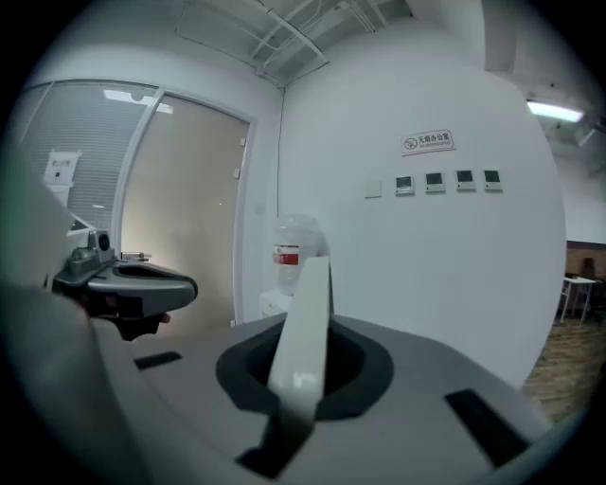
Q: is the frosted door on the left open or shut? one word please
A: shut
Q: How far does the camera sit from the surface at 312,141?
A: About 0.959 metres.
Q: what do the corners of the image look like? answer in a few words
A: dark and vignetted
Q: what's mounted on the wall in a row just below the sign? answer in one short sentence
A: it's a row of small white control panels, most with dark screens.
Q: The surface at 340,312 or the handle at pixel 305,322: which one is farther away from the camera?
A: The surface at 340,312.
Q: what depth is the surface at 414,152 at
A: About 0.504 metres.
